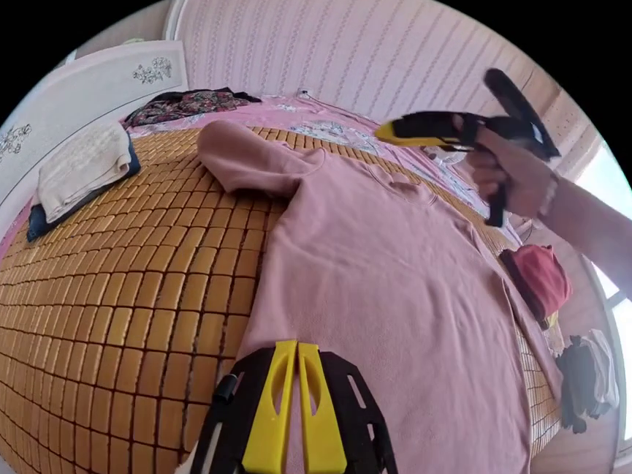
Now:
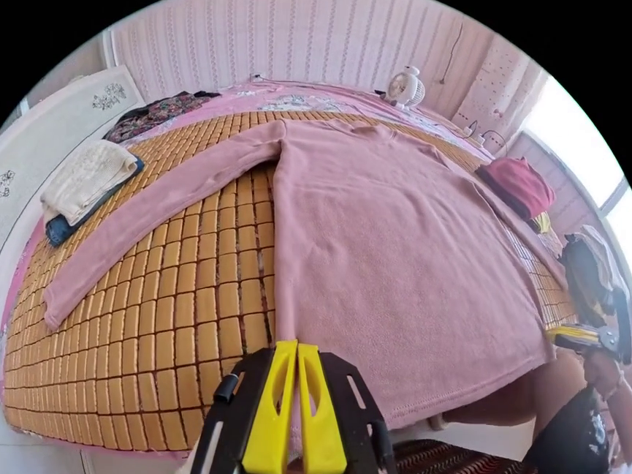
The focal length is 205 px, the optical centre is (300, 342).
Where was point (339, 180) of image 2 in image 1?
[354, 250]
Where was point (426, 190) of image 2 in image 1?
[450, 280]
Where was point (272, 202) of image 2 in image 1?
[258, 265]
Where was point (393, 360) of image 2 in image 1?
out of view
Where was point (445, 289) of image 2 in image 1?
[434, 426]
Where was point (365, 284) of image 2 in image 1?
hidden
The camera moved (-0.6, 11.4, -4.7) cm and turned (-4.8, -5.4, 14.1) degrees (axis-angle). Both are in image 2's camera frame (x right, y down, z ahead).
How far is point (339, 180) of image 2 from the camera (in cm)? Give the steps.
Match in image 1: (354, 250)
Lens distortion: too large to triangulate
Depth by eye ≈ 27.6 cm
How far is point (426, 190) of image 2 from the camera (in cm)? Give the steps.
Match in image 1: (450, 280)
Lens distortion: too large to triangulate
Depth by eye ≈ 30.3 cm
